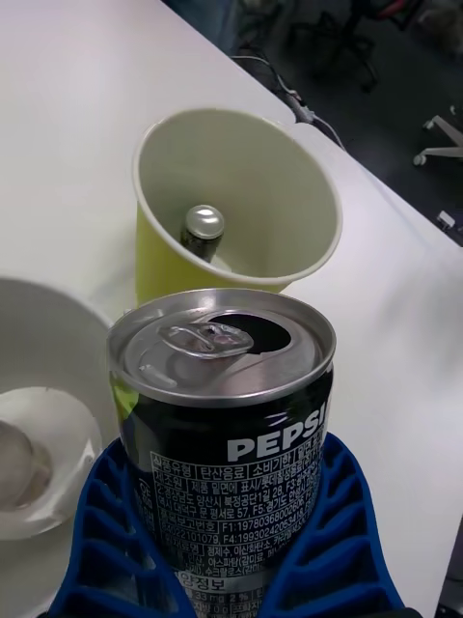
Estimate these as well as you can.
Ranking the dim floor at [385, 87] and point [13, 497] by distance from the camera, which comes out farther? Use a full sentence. Of the pair the dim floor at [385, 87] and point [13, 497], the one farther out is the dim floor at [385, 87].
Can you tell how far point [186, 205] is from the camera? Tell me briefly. Point [186, 205] lies at roughly 492 mm from the camera.
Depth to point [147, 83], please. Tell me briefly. Measured from the camera, point [147, 83] is 691 mm away.
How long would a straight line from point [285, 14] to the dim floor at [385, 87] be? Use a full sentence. Measured in 3D, the distance from point [285, 14] to the dim floor at [385, 87] is 871 mm.
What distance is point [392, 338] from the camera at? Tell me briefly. Point [392, 338] has a depth from the camera of 627 mm.
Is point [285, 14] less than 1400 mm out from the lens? No.
